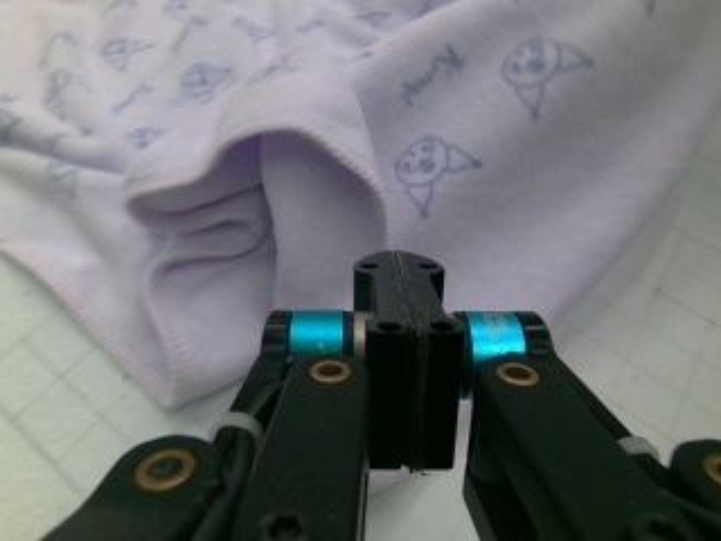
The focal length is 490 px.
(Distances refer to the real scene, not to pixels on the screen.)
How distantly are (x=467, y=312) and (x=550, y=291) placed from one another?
11.8cm

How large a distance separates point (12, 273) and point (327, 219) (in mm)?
138

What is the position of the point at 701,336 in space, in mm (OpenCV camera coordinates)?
(139, 27, 201)

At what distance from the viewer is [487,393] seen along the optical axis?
0.07 m

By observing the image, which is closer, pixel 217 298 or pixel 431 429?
pixel 431 429

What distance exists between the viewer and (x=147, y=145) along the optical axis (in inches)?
9.22

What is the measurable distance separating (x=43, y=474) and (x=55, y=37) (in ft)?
0.81

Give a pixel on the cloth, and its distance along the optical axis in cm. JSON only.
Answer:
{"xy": [321, 145], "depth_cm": 14.5}

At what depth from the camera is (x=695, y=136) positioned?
213 millimetres

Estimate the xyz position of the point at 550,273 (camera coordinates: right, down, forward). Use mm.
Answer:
(76, 1, 197)

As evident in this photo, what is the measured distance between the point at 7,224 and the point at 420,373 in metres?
0.21

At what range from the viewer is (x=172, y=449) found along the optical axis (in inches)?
2.36

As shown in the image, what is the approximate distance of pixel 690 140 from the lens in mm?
212

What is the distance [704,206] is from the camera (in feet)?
0.79

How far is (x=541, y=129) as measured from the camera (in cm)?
19.1

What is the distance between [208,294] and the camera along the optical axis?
190 mm

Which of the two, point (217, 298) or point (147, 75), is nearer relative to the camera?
point (217, 298)

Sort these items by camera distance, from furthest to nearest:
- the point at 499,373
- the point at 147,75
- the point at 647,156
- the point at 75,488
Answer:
the point at 147,75, the point at 647,156, the point at 75,488, the point at 499,373
